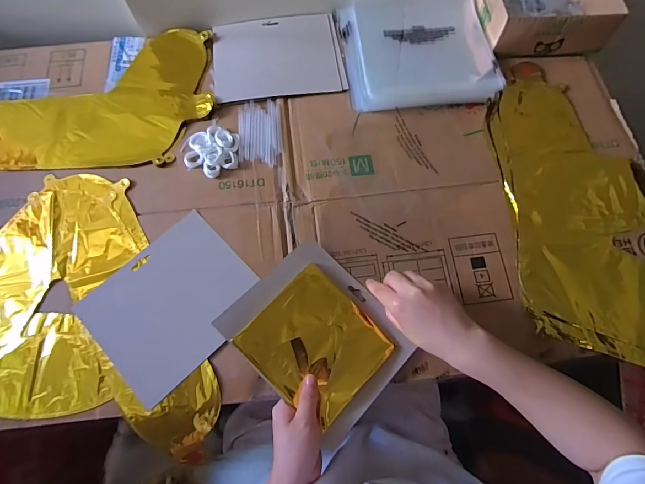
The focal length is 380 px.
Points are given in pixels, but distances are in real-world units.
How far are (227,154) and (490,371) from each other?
1.412ft

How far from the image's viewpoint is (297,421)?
16.01 inches

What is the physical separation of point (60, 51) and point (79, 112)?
0.133m

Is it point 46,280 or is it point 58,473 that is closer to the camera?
point 46,280

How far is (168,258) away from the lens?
1.643 feet

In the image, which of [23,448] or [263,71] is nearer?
[263,71]

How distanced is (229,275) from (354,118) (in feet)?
0.972

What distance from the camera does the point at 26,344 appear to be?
467 millimetres

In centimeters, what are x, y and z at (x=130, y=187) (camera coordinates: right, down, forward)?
(-26.9, -7.7, 53.6)

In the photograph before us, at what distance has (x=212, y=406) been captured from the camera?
0.450 m

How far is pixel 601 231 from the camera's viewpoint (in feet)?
1.725

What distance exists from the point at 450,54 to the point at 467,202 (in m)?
0.256

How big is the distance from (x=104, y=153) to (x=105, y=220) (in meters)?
0.112

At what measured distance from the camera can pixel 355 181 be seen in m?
0.541

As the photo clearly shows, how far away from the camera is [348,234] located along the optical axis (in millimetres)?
516

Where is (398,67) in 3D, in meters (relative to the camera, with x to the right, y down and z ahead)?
(0.118, -0.271, 0.594)

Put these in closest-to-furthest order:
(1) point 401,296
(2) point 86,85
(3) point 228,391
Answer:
(1) point 401,296 → (3) point 228,391 → (2) point 86,85

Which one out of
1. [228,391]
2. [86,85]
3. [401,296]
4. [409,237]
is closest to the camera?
[401,296]

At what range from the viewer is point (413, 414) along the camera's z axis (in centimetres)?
56.6

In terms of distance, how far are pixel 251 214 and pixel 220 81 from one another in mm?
236

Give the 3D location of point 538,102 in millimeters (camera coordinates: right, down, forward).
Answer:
(333, -214, 589)

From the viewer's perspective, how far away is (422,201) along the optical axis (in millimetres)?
529

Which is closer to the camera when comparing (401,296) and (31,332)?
(401,296)
